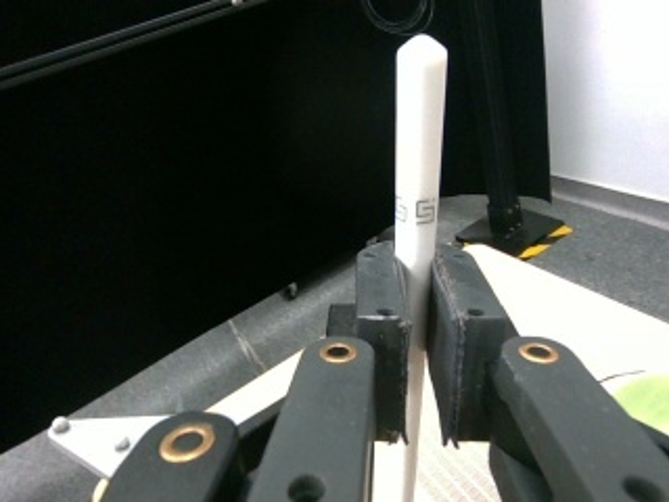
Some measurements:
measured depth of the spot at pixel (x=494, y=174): 1.55 metres.
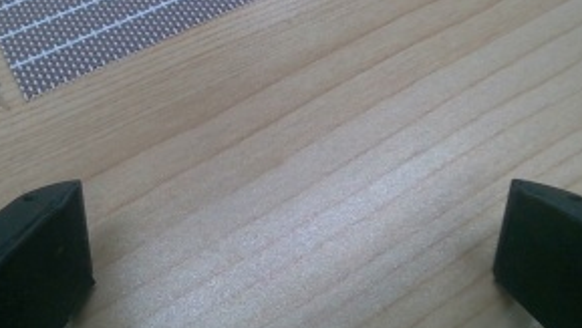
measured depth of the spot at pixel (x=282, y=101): 0.12 metres.
